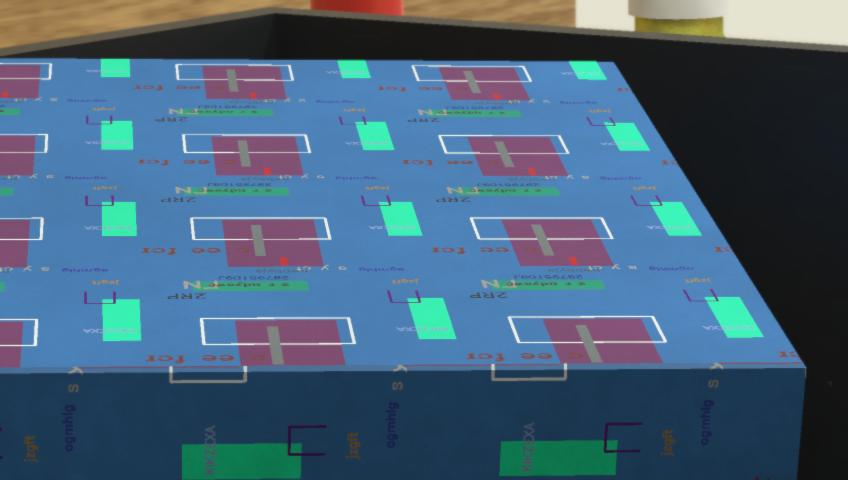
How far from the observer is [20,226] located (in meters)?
0.562

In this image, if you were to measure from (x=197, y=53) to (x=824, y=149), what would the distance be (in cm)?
18.3

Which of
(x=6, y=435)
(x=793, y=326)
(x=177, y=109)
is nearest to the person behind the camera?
(x=6, y=435)

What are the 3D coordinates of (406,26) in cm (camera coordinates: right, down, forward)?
(-0.5, -6.0, 79.1)

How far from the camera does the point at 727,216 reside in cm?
73.9

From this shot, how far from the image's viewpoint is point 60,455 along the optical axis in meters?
0.497

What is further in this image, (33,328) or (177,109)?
(177,109)

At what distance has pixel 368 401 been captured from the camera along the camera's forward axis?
19.69 inches

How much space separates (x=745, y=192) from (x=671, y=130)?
2.7 centimetres

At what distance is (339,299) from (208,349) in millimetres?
36

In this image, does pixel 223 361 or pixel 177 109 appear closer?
pixel 223 361

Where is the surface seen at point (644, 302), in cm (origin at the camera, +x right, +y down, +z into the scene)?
(4.1, 1.2, 53.4)

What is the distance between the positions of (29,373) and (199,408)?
0.030 metres

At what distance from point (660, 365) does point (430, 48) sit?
0.969ft

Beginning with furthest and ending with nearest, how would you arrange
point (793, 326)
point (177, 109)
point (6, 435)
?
point (793, 326) > point (177, 109) > point (6, 435)

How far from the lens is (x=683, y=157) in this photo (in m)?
0.744

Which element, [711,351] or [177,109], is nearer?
[711,351]

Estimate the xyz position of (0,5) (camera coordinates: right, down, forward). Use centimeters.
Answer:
(-74.0, -41.0, 495.8)

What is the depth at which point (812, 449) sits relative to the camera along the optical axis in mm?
735

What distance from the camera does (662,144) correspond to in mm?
630

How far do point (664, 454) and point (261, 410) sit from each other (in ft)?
0.240

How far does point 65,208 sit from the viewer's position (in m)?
0.573

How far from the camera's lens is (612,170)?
61.0 cm
